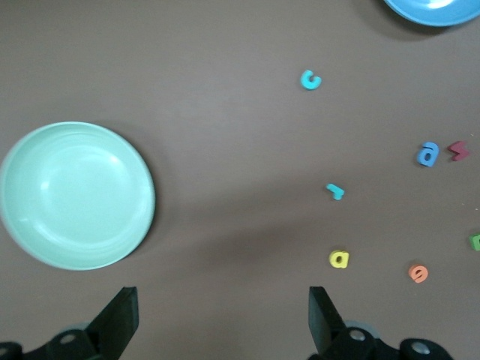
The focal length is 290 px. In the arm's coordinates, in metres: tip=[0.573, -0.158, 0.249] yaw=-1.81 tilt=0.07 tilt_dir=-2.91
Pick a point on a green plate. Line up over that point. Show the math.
Green plate: pixel (76, 195)
Where the gripper would land: (229, 200)
Offset right in the image ≈ -0.208 m
Offset up in the image ≈ 0.015 m
Image right, in the arm's axes = (cos(yaw), sin(yaw)) = (cos(-1.81), sin(-1.81)) = (-0.237, -0.972)
Image up, in the arm's axes = (-sin(yaw), cos(yaw)) = (0.972, -0.237)
Move = offset right * image right + offset up * image up = -0.208 * (-0.237, -0.972) + 0.015 * (0.972, -0.237) = (0.064, 0.199) m
Target = tip + move = (0.573, -0.158) + (0.064, 0.199) = (0.637, 0.041) m
Length of the move = sqrt(0.064^2 + 0.199^2) = 0.209 m
Lined up before moving (within 0.02 m)? 0.209 >= 0.02, so no
